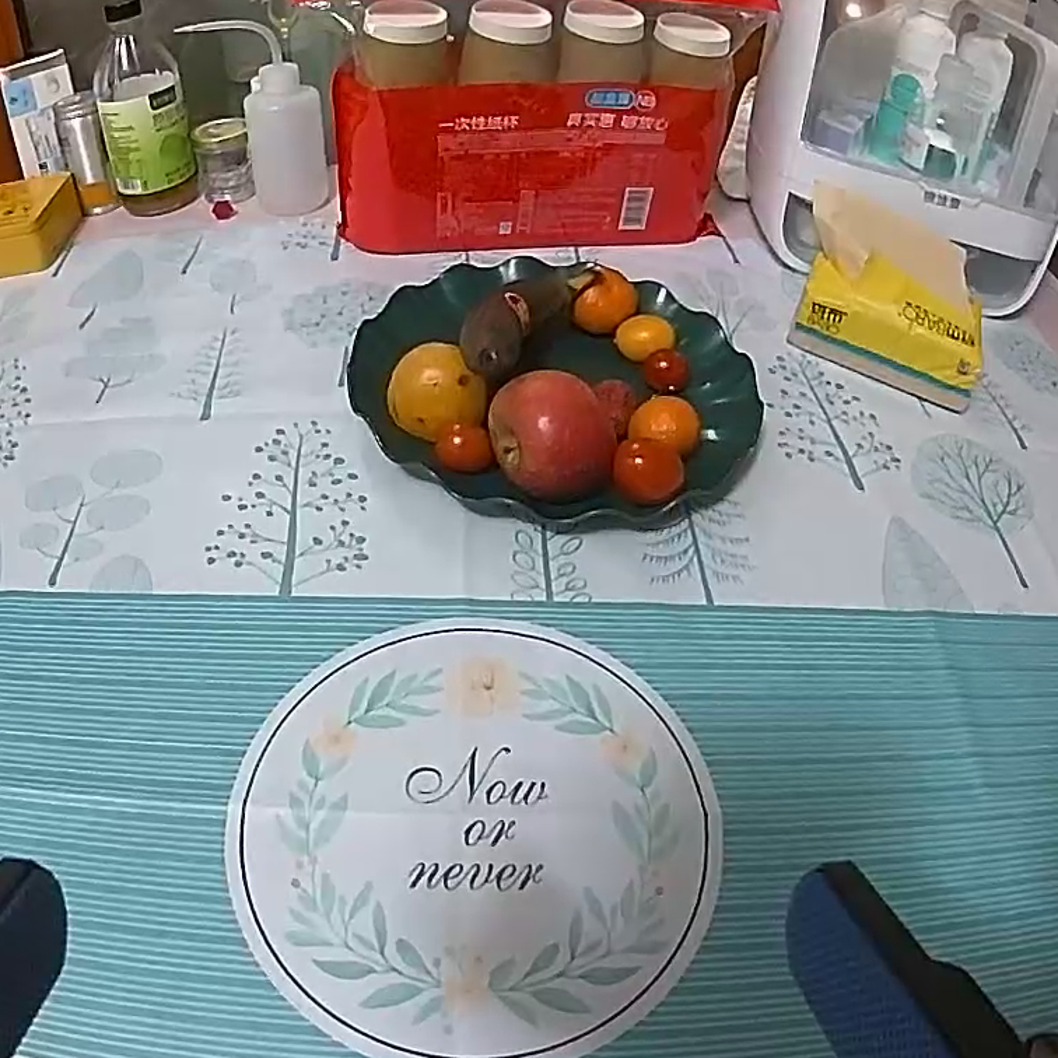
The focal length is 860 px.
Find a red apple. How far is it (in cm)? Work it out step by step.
Pixel: (549, 424)
Endpoints: (539, 371), (565, 498)
Size in pixels = sqrt((565 - 539)**2 + (498 - 371)**2) = 130 px
True size ~ 6.4 cm
Depth = focal length * true size / size in pixels = 860 * 6.4 / 130 = 42.3 cm
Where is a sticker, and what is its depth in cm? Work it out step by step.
Pixel: (472, 823)
Endpoints: (226, 849), (720, 849)
Size in pixels = 720 - 226 = 494 px
True size ~ 20.3 cm
Depth = focal length * true size / size in pixels = 860 * 20.3 / 494 = 35.3 cm
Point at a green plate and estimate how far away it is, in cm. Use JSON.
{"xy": [424, 311], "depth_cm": 52.3}
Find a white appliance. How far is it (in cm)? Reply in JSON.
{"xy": [837, 115], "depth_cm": 50.9}
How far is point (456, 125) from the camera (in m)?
0.498
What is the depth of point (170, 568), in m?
0.424
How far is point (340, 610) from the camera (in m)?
0.408
